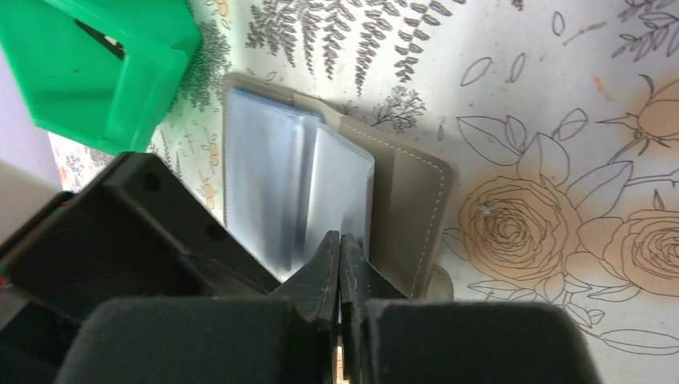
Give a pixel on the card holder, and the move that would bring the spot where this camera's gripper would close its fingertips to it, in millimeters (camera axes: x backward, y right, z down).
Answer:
(320, 184), offset (-17, -10, -24)

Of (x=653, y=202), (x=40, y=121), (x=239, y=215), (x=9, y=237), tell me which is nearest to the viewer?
(x=653, y=202)

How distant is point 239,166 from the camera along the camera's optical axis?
0.20 m

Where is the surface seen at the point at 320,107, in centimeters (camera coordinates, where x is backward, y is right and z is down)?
(-16.5, -1.1, -4.2)

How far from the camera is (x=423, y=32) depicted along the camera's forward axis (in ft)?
0.41

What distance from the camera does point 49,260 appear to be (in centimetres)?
11.5

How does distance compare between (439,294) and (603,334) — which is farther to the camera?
(439,294)

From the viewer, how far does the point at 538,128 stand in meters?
0.11

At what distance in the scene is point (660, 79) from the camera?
8.9 centimetres

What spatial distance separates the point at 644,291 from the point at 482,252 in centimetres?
4.8

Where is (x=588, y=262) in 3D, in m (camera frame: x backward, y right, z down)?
(-0.110, 0.079, 0.021)

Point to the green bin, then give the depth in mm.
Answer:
(104, 72), 269 mm

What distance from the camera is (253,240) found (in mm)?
204

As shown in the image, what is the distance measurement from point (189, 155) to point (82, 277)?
15.7cm

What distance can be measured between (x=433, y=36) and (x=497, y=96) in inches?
1.26

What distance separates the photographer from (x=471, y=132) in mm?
124

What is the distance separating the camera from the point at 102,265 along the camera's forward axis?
0.13 meters

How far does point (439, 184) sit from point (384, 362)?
0.346ft

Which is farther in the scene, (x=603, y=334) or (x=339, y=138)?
(x=339, y=138)
